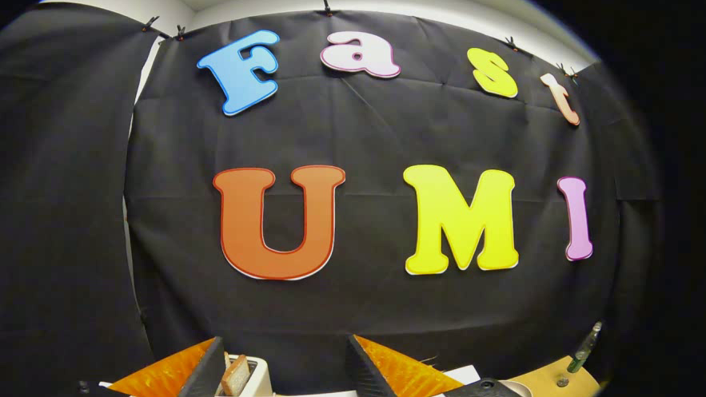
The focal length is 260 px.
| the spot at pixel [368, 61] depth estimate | 0.678 metres |
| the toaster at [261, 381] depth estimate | 0.333 metres |
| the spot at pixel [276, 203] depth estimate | 0.595 metres |
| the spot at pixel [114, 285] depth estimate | 0.389 metres |
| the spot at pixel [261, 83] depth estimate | 0.645 metres |
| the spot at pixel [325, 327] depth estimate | 0.538 metres |
